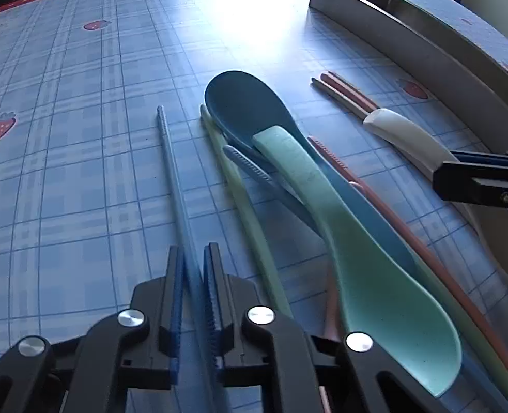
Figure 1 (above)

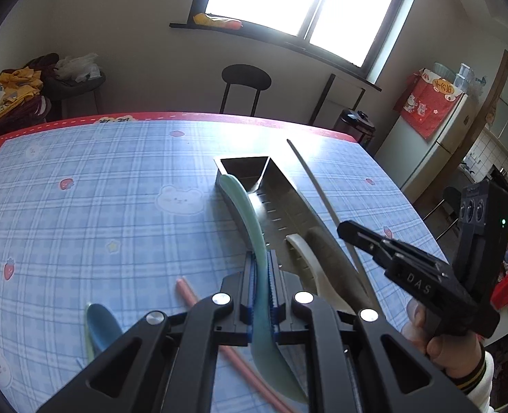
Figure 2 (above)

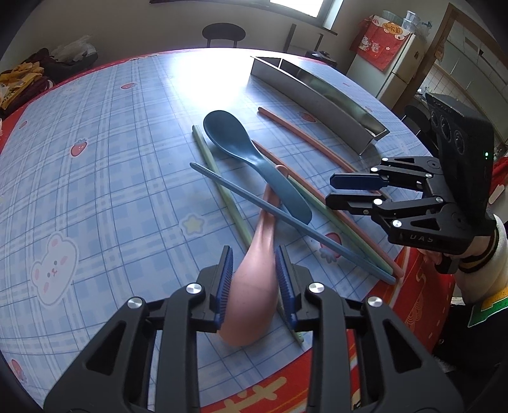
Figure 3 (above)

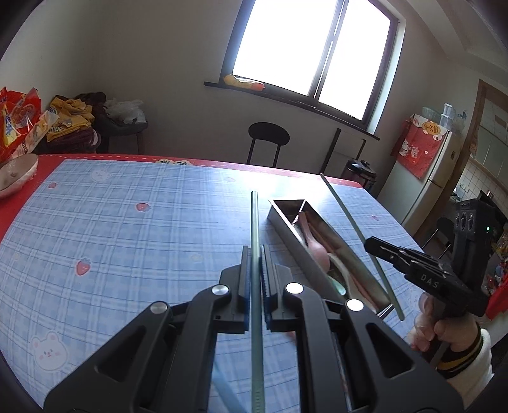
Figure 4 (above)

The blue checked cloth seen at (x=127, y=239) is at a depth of two hundred fifty-one millimetres.
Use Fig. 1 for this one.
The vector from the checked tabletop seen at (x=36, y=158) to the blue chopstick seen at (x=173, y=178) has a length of eighty-seven millimetres.
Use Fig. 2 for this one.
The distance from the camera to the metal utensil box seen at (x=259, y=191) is three hundred twenty-three millimetres.
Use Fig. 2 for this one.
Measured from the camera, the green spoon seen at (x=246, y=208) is one hundred twenty millimetres away.
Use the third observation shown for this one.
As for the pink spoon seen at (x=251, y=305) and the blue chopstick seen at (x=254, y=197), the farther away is the blue chopstick.
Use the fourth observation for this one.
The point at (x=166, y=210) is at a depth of three hundred twenty-six millimetres.
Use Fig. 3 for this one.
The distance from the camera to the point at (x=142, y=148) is one hundred seventy-two millimetres.
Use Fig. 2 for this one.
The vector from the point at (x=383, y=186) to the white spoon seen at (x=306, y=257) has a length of three hundred seventy-five millimetres.
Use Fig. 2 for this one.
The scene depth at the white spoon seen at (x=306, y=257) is two hundred thirty-nine millimetres.
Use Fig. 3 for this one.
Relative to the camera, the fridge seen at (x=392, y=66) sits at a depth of one thousand seventy-two millimetres.
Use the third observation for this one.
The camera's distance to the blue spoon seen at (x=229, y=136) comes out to one hundred eighty-seven millimetres.
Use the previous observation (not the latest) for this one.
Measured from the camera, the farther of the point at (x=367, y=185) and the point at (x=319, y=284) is the point at (x=367, y=185).
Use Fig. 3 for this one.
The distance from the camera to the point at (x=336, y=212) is one hundred seventy-seven millimetres.
